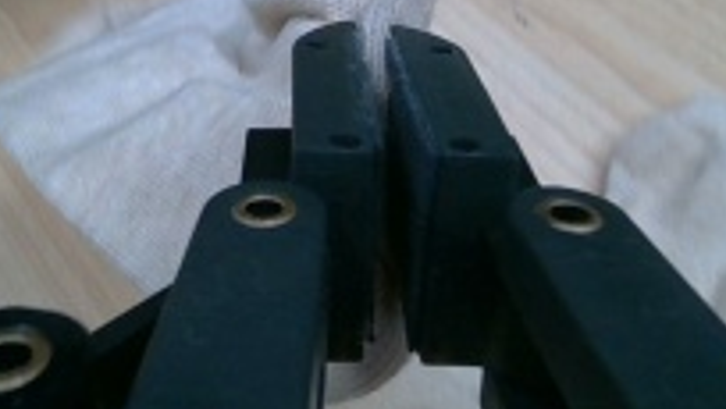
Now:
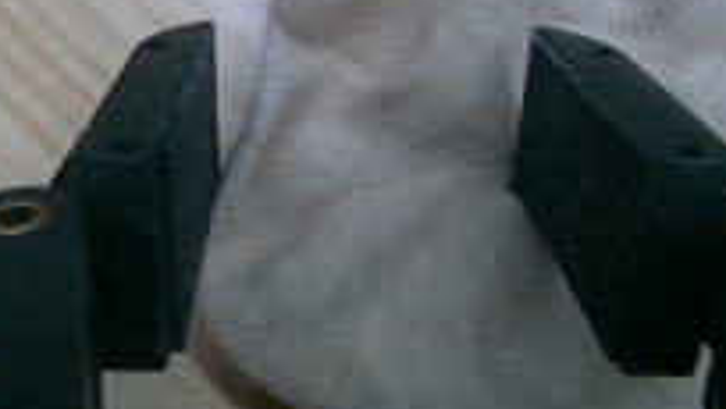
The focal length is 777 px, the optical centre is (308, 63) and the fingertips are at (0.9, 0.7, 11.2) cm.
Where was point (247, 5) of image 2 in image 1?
[581, 157]
